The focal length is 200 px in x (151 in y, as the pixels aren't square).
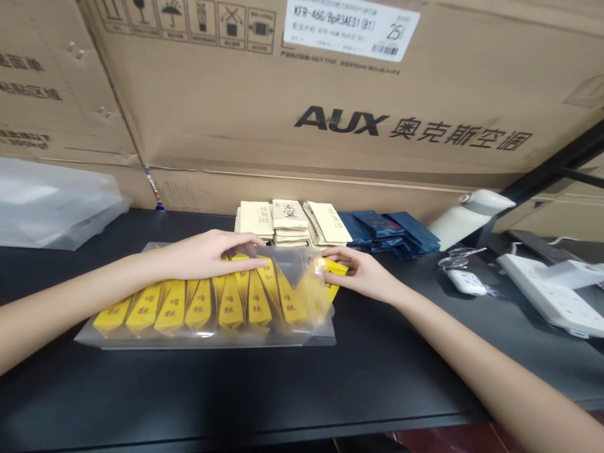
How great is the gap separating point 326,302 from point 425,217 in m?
0.39

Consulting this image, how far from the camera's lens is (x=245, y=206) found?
37.2 cm

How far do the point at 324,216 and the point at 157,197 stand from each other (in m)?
0.33

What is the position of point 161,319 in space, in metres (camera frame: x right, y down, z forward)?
(-0.137, 0.120, 0.178)

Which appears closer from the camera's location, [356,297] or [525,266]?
[356,297]

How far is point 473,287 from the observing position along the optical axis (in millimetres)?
373

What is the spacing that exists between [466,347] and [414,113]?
1.276 feet

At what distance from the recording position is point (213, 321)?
0.19 meters

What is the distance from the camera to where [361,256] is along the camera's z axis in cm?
29.9

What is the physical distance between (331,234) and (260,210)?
141mm

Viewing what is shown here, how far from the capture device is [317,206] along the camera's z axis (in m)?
0.39

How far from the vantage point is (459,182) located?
0.43m

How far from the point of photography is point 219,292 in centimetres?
21.5

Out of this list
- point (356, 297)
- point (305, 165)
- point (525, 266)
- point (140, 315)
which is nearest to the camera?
point (140, 315)

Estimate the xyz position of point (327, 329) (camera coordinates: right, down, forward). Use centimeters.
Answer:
(2.7, 14.8, 21.9)

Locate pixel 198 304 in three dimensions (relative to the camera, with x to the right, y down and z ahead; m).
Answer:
(-0.111, 0.109, 0.200)

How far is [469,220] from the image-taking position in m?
0.41

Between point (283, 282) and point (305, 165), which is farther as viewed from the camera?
point (305, 165)

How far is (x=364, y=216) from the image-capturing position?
0.43 metres

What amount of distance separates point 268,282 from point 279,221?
0.12 metres

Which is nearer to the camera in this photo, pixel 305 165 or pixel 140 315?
pixel 140 315

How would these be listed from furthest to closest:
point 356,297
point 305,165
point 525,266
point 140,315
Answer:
point 525,266 > point 305,165 > point 356,297 > point 140,315

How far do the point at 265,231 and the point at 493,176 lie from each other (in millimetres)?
469
